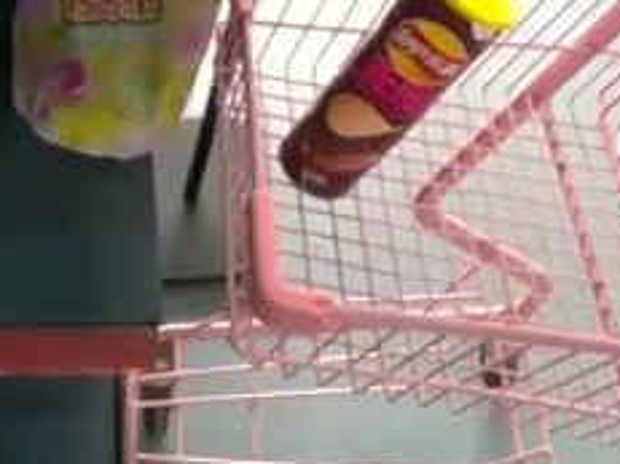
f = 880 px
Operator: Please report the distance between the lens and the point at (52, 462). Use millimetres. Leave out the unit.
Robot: 983
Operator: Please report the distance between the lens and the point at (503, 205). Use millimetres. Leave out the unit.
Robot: 1528
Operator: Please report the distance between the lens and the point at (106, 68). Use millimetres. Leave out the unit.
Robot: 690
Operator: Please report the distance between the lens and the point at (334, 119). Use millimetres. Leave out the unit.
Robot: 614
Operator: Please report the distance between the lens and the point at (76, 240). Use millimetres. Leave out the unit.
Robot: 700
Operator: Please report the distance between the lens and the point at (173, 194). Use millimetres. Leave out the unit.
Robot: 1337
